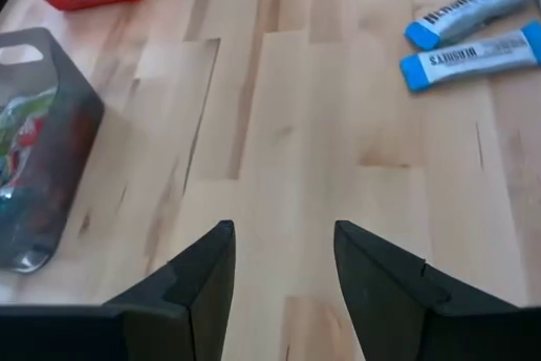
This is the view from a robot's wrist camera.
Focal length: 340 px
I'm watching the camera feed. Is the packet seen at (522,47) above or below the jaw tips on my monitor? above
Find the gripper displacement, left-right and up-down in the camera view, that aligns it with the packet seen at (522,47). 179 millimetres to the right / 59 millimetres up
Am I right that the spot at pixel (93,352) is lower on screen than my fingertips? yes
